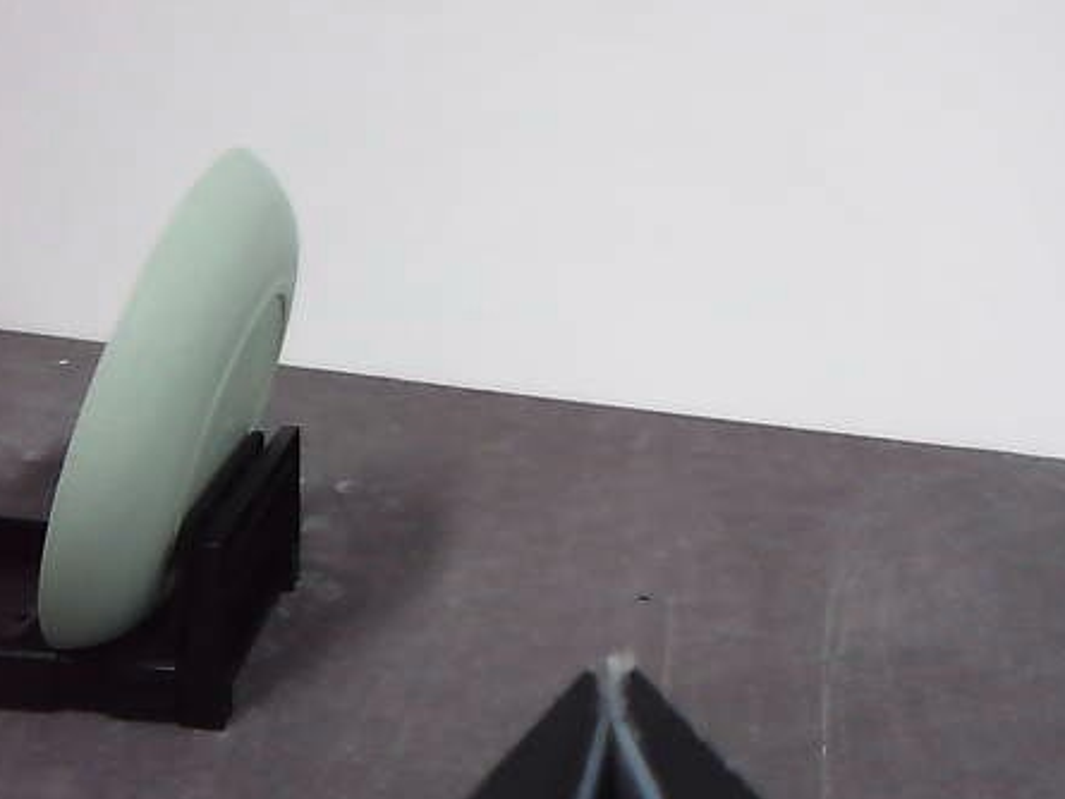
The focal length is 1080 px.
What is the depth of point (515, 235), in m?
0.749
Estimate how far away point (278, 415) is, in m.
0.696
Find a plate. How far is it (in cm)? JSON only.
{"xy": [190, 362], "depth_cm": 33.9}
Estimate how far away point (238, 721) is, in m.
0.414
